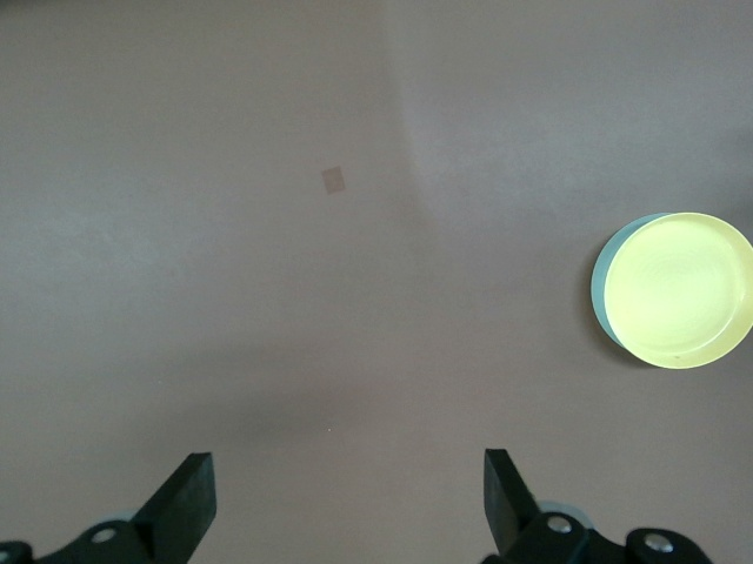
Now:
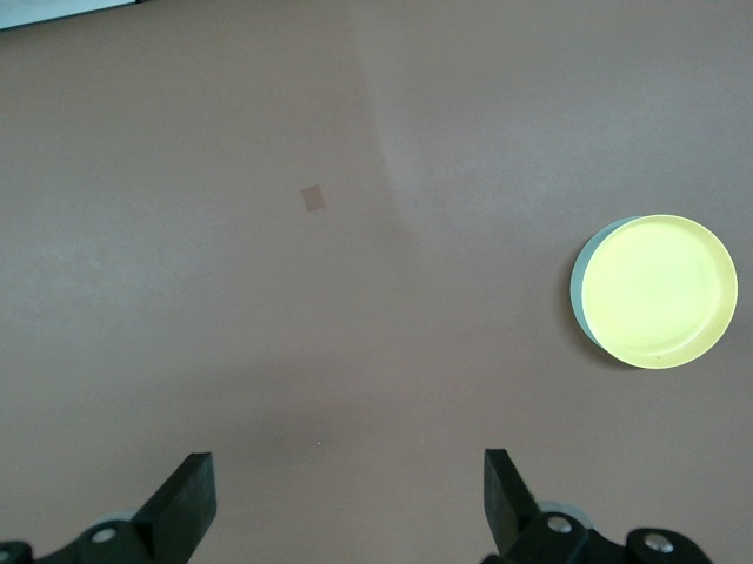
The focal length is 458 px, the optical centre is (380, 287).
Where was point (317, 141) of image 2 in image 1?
[340, 121]
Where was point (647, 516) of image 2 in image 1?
[656, 516]
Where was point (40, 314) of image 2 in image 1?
[49, 287]
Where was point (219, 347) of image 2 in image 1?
[231, 328]
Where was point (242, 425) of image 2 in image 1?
[252, 409]
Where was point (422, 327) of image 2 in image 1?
[439, 317]
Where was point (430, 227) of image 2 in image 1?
[452, 215]
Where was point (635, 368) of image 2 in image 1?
[654, 367]
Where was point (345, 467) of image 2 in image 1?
[354, 455]
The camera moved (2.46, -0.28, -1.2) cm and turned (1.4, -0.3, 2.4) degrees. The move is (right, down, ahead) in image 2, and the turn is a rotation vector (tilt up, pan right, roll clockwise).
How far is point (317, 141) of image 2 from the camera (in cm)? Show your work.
In image 1: (340, 121)
Lens distortion: small
Without the rotation = (340, 121) rotated by (-1.4, 0.3, -2.4) degrees = (336, 135)
Disparity in x = 336 − 317 = 19 px
Pixels from centre = 336 − 380 = -44 px
Depth = (focal length × move right − pixels from centre × move ahead) / disparity = (458 × 2.46 − (-44) × (-1.2)) / 19 = (1126.68 − 52.8) / 19 = 1073.88 / 19 = 56.5 cm
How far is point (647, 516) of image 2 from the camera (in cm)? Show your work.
In image 1: (656, 516)
Lens distortion: small
Without the rotation = (656, 516) rotated by (-1.4, 0.3, -2.4) degrees = (672, 519)
Disparity in x = 672 − 647 = 25 px
Pixels from centre = 672 − 380 = 292 px
Depth = (focal length × move right − pixels from centre × move ahead) / disparity = (458 × 2.46 − 292 × (-1.2)) / 25 = (1126.68 − (-350.4)) / 25 = 1477.08 / 25 = 59.1 cm
